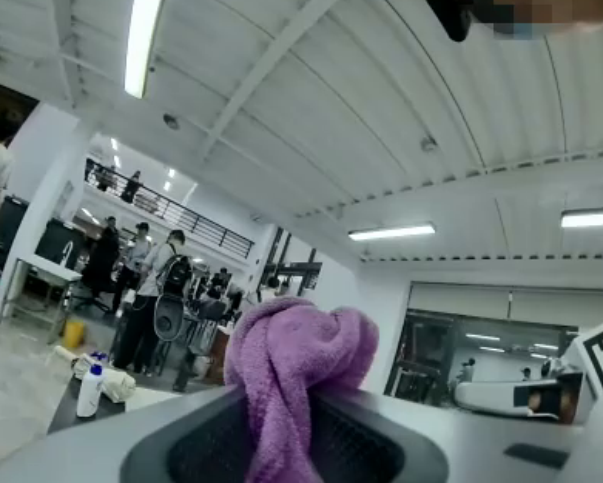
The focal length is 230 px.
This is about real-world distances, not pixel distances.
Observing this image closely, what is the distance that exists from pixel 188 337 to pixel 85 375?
3171 millimetres

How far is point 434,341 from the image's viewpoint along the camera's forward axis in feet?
11.631

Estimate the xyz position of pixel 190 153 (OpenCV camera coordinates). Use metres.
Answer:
(-1.489, -1.249, 2.943)

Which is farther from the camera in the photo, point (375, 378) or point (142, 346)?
point (375, 378)

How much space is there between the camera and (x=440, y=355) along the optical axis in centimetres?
338.5

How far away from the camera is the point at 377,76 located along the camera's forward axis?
1.503 meters

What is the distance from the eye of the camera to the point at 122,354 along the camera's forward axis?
185.4 centimetres

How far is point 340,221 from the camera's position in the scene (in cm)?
350.6

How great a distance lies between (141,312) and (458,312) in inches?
178.50

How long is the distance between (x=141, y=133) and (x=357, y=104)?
2.632m

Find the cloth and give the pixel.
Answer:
(295, 420)

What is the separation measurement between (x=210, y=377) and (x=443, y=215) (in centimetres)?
363.9

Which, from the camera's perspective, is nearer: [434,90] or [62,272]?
[434,90]

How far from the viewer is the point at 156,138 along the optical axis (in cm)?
266.6

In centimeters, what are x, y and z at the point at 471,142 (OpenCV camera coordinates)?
(139.3, -83.3, 169.5)

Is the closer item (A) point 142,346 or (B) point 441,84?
(B) point 441,84

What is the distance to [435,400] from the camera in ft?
10.147

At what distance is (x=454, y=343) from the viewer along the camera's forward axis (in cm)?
332.5
